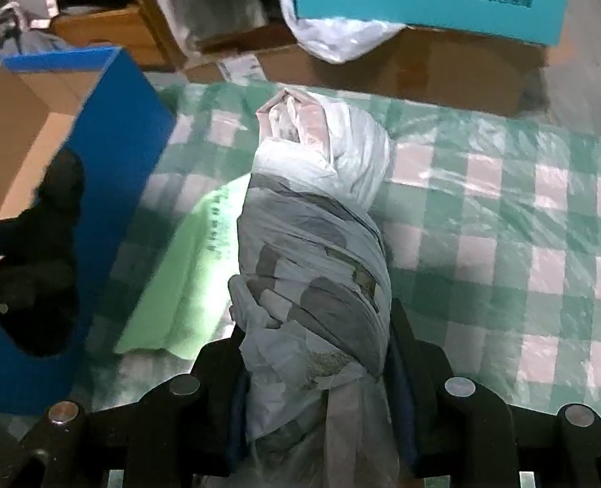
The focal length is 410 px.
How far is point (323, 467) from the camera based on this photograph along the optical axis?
3.19 inches

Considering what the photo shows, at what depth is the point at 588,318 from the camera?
25.3 cm

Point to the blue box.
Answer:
[88, 177]

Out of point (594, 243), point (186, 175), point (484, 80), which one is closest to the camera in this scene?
point (594, 243)

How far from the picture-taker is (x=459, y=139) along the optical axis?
0.31 m

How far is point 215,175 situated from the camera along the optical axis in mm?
337

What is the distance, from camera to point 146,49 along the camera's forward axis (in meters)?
0.85

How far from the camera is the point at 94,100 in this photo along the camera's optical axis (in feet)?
0.88

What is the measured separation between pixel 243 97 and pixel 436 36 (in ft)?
0.92

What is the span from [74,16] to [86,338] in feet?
3.06

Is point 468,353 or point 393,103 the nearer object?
point 468,353

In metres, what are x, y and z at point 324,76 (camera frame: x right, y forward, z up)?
(0.038, 0.628, 0.275)

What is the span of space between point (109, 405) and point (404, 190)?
0.29 metres

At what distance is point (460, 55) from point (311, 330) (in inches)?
20.67

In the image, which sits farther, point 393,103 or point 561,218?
point 393,103

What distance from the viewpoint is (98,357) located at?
0.30m

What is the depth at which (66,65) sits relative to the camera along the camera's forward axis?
320 mm

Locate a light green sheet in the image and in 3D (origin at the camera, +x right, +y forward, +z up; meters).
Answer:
[187, 277], at (-0.087, 0.304, -0.026)

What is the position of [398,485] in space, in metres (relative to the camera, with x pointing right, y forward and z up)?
(0.021, 0.079, -0.056)
